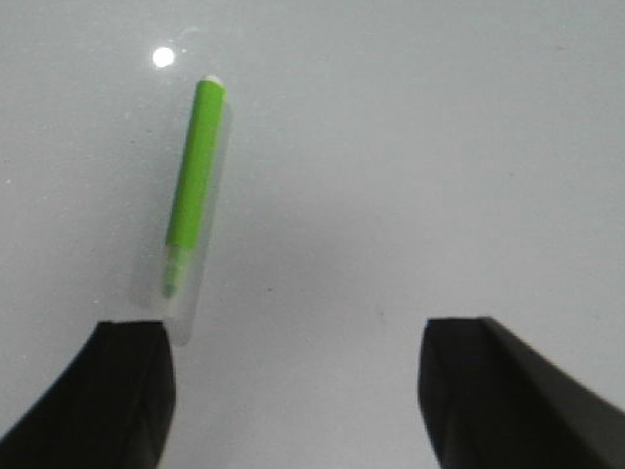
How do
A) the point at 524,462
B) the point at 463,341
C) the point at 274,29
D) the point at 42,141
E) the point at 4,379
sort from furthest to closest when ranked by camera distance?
the point at 274,29
the point at 42,141
the point at 4,379
the point at 463,341
the point at 524,462

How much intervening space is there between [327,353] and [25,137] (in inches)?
7.97

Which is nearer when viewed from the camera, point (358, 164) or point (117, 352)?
point (117, 352)

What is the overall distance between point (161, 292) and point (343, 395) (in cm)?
10.5

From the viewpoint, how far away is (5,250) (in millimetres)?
311

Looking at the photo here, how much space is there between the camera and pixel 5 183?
0.32m

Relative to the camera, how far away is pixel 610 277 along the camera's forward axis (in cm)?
32.1

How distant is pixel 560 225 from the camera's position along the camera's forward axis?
12.87 inches

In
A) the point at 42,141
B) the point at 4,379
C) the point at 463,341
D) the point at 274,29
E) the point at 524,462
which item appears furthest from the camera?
the point at 274,29

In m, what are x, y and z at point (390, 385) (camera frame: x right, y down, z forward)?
(0.038, 0.074, 0.304)

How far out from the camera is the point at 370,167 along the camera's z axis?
0.33 m

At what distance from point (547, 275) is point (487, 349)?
23.7cm

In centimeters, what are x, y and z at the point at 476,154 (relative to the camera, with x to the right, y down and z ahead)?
(9.0, -4.4, 33.4)

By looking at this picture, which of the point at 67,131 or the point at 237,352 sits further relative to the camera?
the point at 67,131

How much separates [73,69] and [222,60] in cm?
8.5

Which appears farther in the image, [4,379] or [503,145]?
[503,145]

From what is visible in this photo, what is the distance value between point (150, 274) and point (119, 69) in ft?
0.40

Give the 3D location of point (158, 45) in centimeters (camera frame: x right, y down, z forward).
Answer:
(-9.0, -11.0, 34.2)

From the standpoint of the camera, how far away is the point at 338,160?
0.33m

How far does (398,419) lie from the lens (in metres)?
0.30

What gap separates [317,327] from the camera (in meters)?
0.31

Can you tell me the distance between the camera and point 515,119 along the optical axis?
340mm

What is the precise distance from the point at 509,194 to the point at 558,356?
3.35 inches
